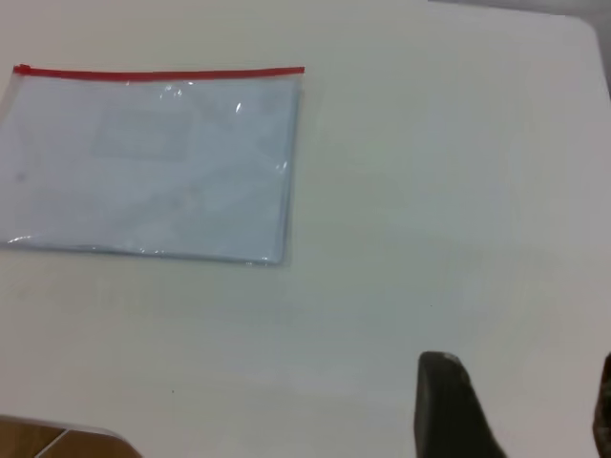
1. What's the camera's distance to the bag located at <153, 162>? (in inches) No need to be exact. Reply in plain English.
23 inches or so.
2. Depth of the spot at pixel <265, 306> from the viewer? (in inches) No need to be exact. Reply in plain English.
Approximately 20 inches.
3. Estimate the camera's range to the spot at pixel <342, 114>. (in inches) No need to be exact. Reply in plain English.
Depth: 24 inches.
